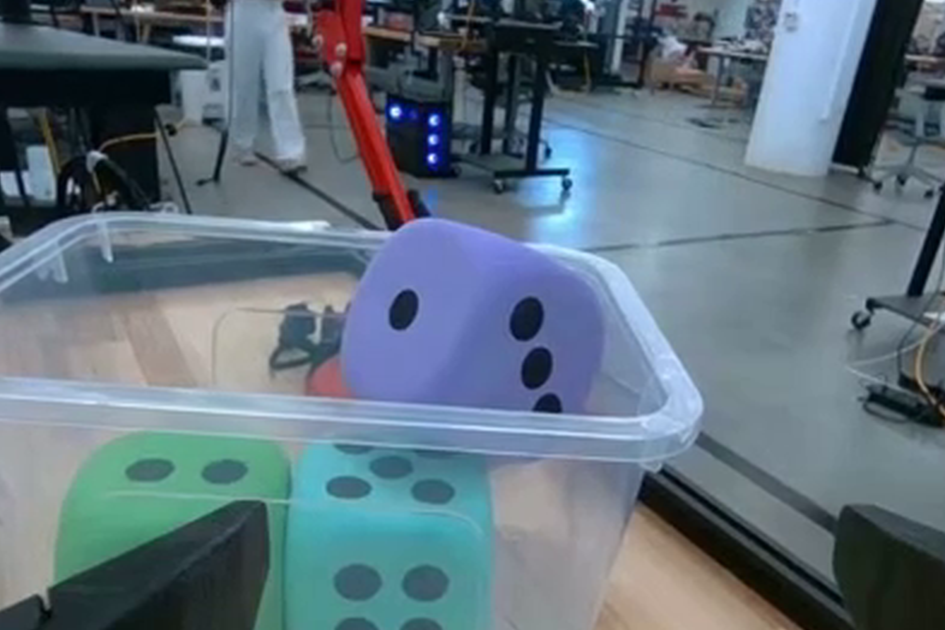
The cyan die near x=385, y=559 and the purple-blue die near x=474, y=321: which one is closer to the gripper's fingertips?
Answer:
The cyan die.
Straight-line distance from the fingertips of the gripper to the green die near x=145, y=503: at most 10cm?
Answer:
No.
